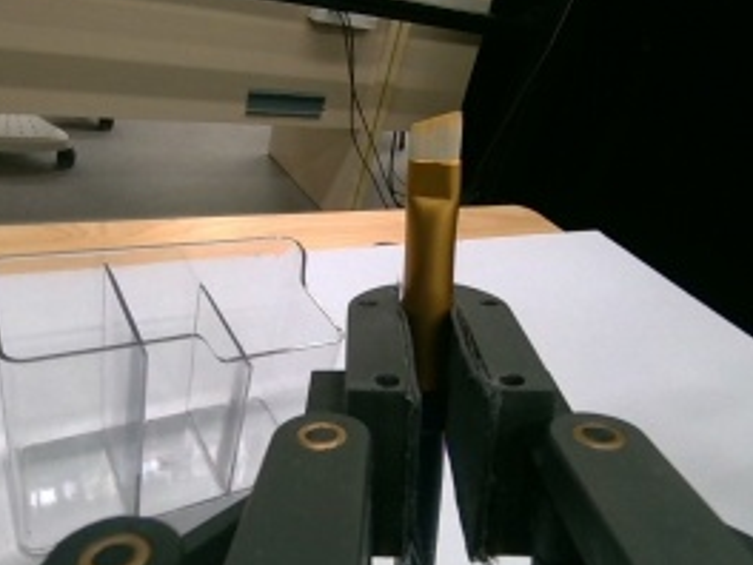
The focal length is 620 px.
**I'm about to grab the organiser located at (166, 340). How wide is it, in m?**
0.120

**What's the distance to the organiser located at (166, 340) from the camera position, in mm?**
212

